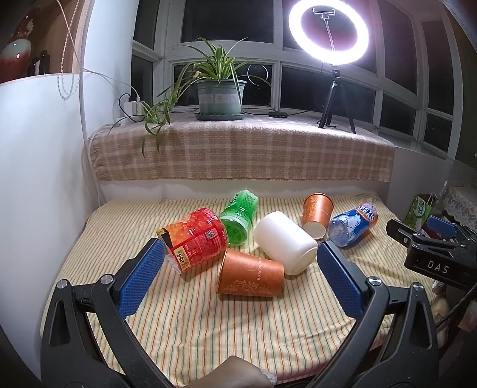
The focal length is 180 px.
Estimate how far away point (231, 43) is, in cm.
87.0
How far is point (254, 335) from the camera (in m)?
0.184
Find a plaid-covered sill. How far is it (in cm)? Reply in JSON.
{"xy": [238, 149], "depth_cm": 42.7}
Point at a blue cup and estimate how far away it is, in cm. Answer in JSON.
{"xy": [355, 224], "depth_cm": 30.4}
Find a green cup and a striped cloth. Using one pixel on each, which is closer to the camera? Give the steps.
Green cup: at (240, 216), depth ≈ 32.4 cm
Striped cloth: at (209, 328), depth ≈ 19.1 cm
Depths: 19.1 < 32.4
Answer: striped cloth
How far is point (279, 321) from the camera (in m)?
0.203
